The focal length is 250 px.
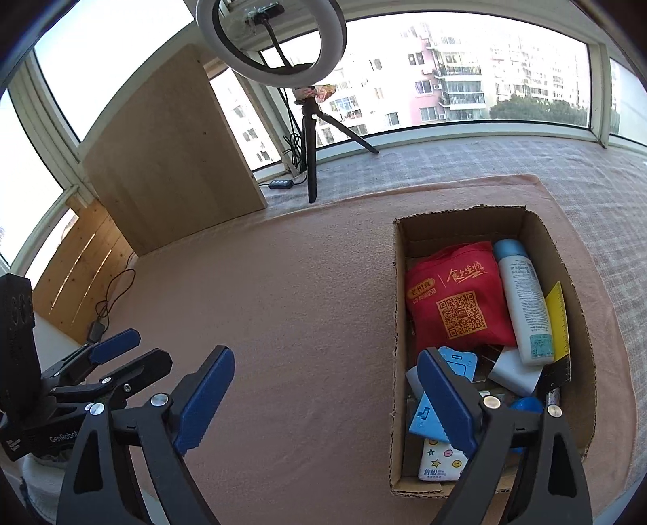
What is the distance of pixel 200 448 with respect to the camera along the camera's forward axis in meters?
0.24

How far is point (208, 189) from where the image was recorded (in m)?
0.49

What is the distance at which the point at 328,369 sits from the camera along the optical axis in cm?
25.5

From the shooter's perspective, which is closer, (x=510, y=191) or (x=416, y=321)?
(x=416, y=321)

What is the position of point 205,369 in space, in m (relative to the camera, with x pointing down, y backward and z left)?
(0.034, -0.084, 0.046)

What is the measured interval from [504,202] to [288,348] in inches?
14.68

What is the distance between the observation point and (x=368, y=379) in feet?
0.77

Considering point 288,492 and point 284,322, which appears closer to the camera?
point 288,492

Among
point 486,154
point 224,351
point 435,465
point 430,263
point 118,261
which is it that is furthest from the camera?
point 118,261

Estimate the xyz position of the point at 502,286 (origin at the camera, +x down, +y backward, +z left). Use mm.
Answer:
(6, -200, -174)

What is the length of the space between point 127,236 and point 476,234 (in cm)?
91.4

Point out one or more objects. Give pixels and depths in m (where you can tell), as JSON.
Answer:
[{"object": "light blue phone stand", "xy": [433, 416]}, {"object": "star-patterned pack", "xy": [443, 460], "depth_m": 0.136}, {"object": "wooden board", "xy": [170, 162], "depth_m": 0.440}, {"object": "red bag", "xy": [453, 299], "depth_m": 0.192}, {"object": "yellow ruler", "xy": [556, 319]}, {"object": "cardboard box", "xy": [400, 291], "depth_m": 0.220}]

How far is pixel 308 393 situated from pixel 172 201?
551 millimetres

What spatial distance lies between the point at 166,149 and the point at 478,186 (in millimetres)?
623

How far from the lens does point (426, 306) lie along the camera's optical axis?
208 millimetres

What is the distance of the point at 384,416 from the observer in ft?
0.68

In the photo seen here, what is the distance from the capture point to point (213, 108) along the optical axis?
0.36m

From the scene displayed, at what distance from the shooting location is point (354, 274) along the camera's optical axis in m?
0.32
